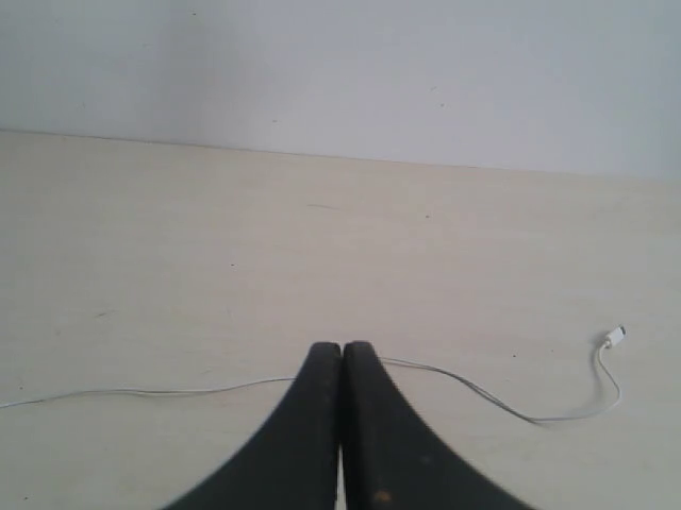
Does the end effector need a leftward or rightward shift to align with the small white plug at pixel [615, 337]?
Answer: Easy: right.
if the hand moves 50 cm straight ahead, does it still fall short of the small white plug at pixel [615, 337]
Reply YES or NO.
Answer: NO
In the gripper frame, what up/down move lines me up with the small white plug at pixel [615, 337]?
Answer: You'd move 15.9 cm down.
